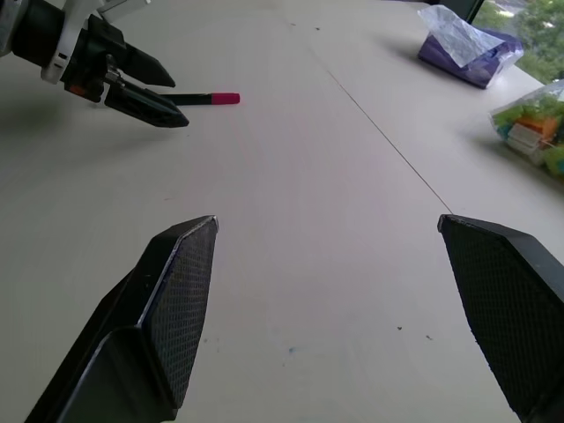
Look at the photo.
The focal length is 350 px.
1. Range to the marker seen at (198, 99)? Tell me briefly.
Roughly 15.3 inches from the viewpoint.
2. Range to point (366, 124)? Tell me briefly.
Roughly 17.1 inches from the viewpoint.
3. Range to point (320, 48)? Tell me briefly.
Roughly 23.1 inches from the viewpoint.
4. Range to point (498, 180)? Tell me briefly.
Roughly 15.9 inches from the viewpoint.
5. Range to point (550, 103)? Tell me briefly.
Roughly 15.5 inches from the viewpoint.
